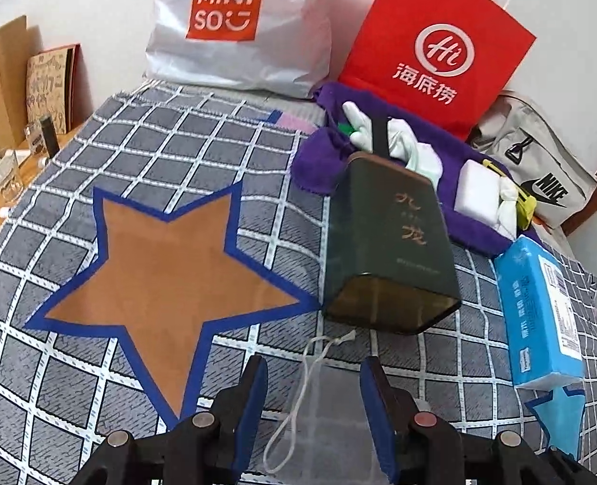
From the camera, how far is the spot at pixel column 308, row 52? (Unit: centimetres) The spot at pixel column 308, row 52 sits about 31.7 cm away.
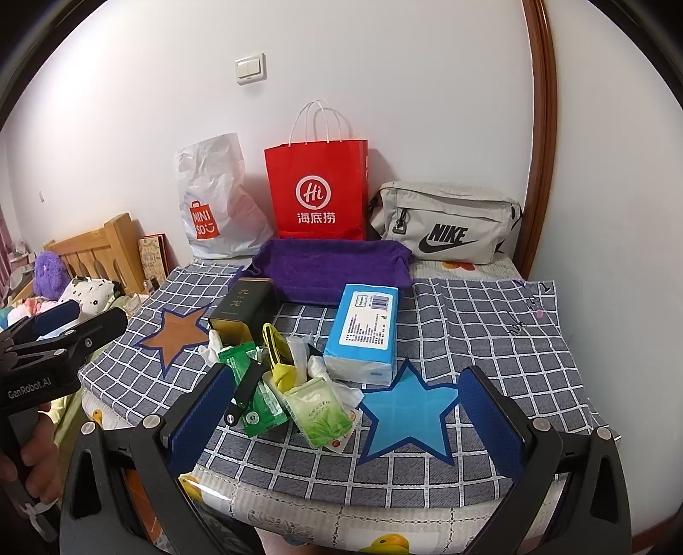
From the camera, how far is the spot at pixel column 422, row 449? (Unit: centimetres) The spot at pixel column 422, row 449 sits about 26.0 cm away.
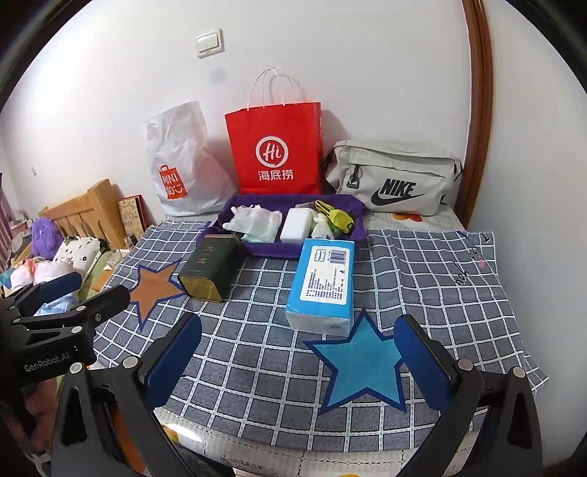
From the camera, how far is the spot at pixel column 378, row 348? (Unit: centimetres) The spot at pixel column 378, row 348 sits about 28.8 cm away.
